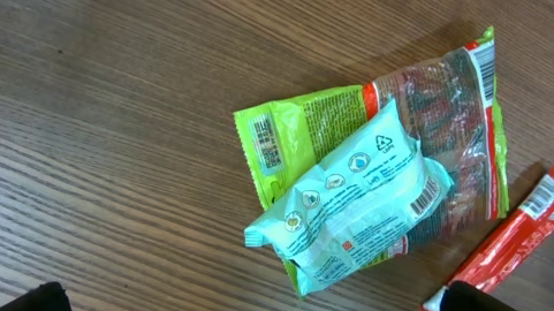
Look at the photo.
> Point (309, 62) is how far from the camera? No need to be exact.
242 mm.
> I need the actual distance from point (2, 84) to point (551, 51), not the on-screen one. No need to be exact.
363 mm.
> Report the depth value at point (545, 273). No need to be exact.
332 mm.
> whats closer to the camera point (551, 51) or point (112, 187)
Point (112, 187).
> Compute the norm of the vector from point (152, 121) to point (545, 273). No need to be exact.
351 mm.
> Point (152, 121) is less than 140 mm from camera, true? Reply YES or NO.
NO.
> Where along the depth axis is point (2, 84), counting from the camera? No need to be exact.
205 mm.
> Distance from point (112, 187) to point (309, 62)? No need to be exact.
149 mm.
